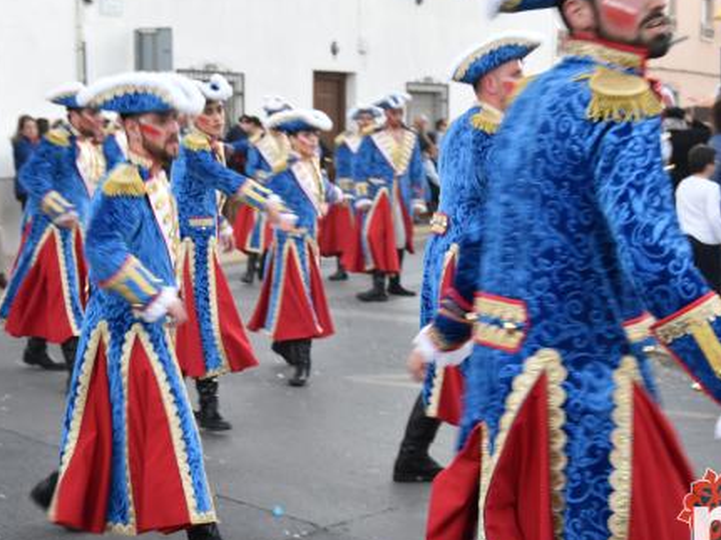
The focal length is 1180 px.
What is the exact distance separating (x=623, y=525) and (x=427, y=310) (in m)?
2.63

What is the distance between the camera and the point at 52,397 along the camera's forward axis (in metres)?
7.11

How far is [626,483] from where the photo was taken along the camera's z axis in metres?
2.47

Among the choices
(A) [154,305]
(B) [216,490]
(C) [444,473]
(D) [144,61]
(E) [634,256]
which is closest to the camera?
(E) [634,256]

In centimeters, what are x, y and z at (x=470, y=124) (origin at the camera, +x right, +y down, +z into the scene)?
(43, -56, 459)

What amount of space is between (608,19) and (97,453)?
98.7 inches

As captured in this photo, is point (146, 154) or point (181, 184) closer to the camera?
point (146, 154)

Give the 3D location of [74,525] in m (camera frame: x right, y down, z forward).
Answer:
(-1.01, 0.91, 4.14)

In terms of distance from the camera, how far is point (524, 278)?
8.51ft

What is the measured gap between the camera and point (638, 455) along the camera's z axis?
2503 mm

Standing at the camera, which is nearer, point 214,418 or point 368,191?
point 214,418

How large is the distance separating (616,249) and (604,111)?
292 millimetres

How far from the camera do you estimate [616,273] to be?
254cm

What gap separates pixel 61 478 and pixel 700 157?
6.26 metres

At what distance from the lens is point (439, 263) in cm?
501

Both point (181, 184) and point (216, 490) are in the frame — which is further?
point (181, 184)

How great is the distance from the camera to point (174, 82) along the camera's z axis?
14.0ft

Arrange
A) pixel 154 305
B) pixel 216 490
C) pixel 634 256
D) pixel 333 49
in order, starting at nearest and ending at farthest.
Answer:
pixel 634 256 → pixel 154 305 → pixel 216 490 → pixel 333 49

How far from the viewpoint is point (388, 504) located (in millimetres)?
5136

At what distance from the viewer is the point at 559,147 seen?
8.25 ft

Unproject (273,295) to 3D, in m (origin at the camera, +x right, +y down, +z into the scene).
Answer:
(-0.58, 0.17, 7.78)

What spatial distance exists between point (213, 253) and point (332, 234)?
671 centimetres

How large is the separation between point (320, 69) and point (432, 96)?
317 centimetres
